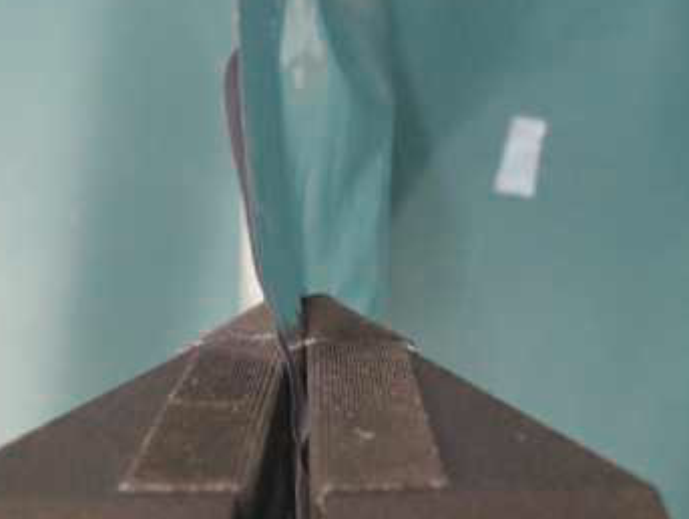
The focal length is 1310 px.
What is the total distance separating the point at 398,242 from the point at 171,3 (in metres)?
0.076

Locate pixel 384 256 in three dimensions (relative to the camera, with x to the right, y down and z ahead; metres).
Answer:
(0.009, -0.001, 0.308)

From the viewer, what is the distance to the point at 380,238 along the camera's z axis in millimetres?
305

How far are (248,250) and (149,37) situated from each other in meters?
0.054

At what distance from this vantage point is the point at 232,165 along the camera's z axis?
303 millimetres

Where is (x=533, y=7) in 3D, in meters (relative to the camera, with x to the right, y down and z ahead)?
(0.042, -0.056, 0.290)

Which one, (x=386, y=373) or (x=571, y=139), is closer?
(x=386, y=373)

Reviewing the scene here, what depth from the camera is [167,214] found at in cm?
30.8

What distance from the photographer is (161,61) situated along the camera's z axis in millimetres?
296

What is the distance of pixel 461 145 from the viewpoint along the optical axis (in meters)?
0.301

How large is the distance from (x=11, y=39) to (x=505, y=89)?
0.112 m

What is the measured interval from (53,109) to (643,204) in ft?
0.453

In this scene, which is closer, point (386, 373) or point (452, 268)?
point (386, 373)

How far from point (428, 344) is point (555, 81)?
0.230 ft

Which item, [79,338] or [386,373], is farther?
[79,338]

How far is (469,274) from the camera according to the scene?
311 millimetres

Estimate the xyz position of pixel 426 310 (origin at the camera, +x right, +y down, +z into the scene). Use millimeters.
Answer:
(20, 12, 314)

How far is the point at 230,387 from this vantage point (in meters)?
0.113

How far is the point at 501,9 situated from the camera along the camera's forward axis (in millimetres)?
290

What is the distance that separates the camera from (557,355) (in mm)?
318

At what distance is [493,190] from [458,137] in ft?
0.049
